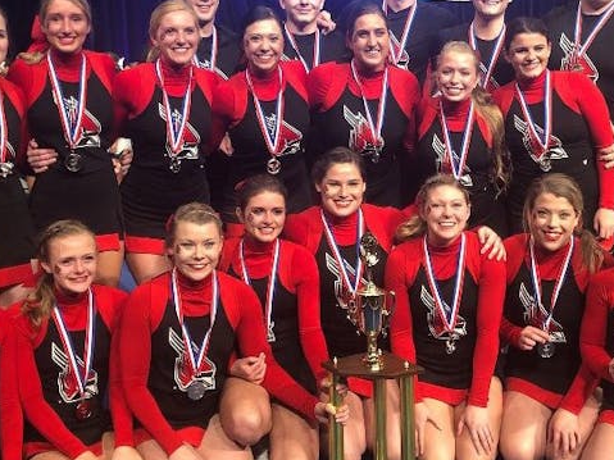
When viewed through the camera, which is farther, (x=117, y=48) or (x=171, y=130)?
(x=117, y=48)

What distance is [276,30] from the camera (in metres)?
3.46

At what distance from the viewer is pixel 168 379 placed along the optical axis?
116 inches

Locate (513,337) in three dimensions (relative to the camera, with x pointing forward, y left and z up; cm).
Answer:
(321, -75, -39)

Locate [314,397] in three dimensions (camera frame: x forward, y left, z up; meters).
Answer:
(3.06, -0.03, -0.57)

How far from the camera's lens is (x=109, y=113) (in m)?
3.26

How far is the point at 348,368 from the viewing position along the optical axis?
2.61 meters

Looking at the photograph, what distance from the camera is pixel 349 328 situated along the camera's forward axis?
3.34 meters

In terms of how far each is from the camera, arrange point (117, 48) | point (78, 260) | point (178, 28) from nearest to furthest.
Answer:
1. point (78, 260)
2. point (178, 28)
3. point (117, 48)

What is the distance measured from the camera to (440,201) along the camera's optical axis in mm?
3077

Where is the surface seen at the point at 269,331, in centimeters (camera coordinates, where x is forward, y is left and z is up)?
(320, 13, -36)

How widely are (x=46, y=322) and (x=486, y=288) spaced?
57.7 inches

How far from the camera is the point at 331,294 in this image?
3321 mm

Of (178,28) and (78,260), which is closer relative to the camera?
(78,260)

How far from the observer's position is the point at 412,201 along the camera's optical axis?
383cm

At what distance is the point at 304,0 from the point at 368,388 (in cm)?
175

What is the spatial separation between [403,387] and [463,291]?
0.62 m

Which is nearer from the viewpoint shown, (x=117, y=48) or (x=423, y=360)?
(x=423, y=360)

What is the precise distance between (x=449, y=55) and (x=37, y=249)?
1.59 m

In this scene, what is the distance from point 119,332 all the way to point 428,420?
1.10 meters

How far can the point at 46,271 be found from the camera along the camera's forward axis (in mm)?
2832

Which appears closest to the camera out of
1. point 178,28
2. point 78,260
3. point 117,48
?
point 78,260

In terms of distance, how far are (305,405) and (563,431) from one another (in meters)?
0.88
